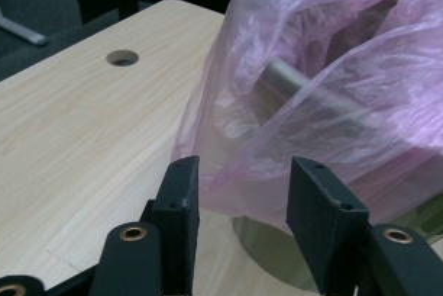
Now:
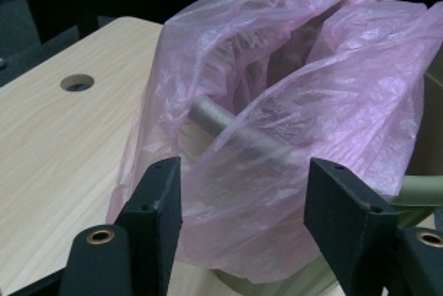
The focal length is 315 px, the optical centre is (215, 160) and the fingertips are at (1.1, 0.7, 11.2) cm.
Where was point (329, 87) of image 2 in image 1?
[415, 54]
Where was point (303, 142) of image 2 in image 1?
[385, 104]
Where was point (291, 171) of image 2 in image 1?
[370, 132]
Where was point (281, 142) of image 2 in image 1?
[361, 103]
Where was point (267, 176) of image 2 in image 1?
[343, 136]
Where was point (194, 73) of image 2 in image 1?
[275, 32]
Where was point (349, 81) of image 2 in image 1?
[435, 51]
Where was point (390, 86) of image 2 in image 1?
out of view
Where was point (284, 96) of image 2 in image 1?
[368, 58]
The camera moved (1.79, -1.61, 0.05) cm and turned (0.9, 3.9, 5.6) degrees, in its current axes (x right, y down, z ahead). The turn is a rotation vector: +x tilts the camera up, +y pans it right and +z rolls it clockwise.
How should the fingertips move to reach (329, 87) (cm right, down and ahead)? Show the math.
Same point in image 1: (415, 54)
Lens distortion: small
Without the rotation = (415, 54) rotated by (-0.9, -3.9, -5.6) degrees = (375, 46)
Parallax in x = 375 − 329 = 46 px
Pixels from centre = 375 − 215 = 160 px
Depth = (focal length × move right − pixels from centre × move ahead) / parallax = (315 × 1.79 − 160 × 0.05) / 46 = (563.85 − 8) / 46 = 555.85 / 46 = 12.1 cm
Right of the camera = (x − centre x) × depth / focal length = (329 − 215) × 12.1 / 315 = 4.4 cm
Down from the camera = (y − centre y) × depth / focal length = (87 − 160) × 12.1 / 315 = -2.8 cm
From the fingertips = (right, down, depth) − fingertips = (4.4, -2.8, 12.1) − (1.1, 0.7, 11.2) = (3.3, -3.5, 0.9) cm
Between the fingers? no
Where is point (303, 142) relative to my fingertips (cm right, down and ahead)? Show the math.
Same point in image 1: (385, 104)
Lens distortion: small
Without the rotation = (385, 104) rotated by (-0.9, -3.9, -5.6) degrees = (352, 96)
Parallax in x = 352 − 303 = 49 px
Pixels from centre = 352 − 215 = 137 px
Depth = (focal length × move right − pixels from centre × move ahead) / parallax = (315 × 1.79 − 137 × 0.05) / 49 = (563.85 − 6.85) / 49 = 557 / 49 = 11.4 cm
Right of the camera = (x − centre x) × depth / focal length = (303 − 215) × 11.4 / 315 = 3.2 cm
Down from the camera = (y − centre y) × depth / focal length = (142 − 160) × 11.4 / 315 = -0.7 cm
From the fingertips = (right, down, depth) − fingertips = (3.2, -0.7, 11.4) − (1.1, 0.7, 11.2) = (2.1, -1.4, 0.2) cm
Between the fingers? maybe
